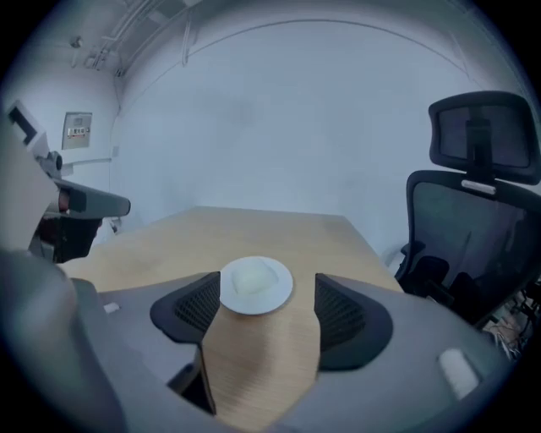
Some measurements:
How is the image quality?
Soft, with fisheye distortion
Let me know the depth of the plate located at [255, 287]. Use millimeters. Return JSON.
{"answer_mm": 228}
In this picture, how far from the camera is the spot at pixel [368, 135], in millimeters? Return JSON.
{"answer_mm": 495}
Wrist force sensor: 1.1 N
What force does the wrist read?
1.1 N
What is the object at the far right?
Chair
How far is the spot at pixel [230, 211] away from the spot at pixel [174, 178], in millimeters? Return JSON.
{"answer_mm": 636}
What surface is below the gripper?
It is a light wooden tabletop.
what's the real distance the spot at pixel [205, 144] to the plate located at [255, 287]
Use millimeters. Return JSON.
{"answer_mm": 898}
